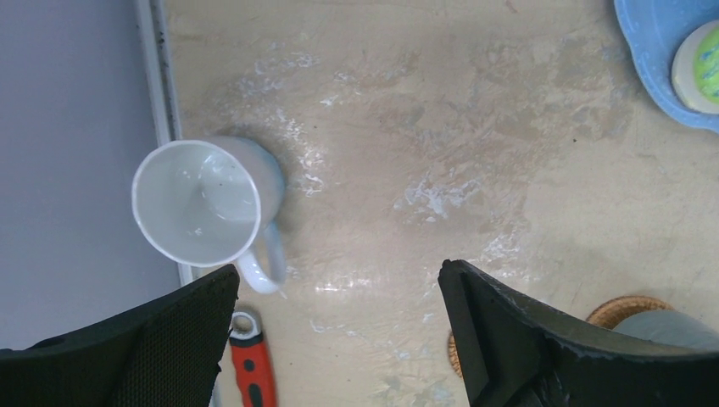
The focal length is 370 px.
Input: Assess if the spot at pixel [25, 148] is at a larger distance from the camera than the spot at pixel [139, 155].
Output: Nope
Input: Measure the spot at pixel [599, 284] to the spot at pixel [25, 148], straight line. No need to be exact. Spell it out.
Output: Forty-seven centimetres
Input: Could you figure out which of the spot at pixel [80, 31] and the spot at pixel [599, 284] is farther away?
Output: The spot at pixel [599, 284]
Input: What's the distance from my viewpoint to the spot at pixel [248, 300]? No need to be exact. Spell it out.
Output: Thirty-five centimetres
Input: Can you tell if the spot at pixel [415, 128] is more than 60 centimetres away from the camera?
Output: Nope
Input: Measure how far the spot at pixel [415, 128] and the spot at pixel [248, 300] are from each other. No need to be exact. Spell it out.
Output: Twenty-three centimetres
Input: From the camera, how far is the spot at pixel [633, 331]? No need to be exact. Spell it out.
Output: Thirty-two centimetres
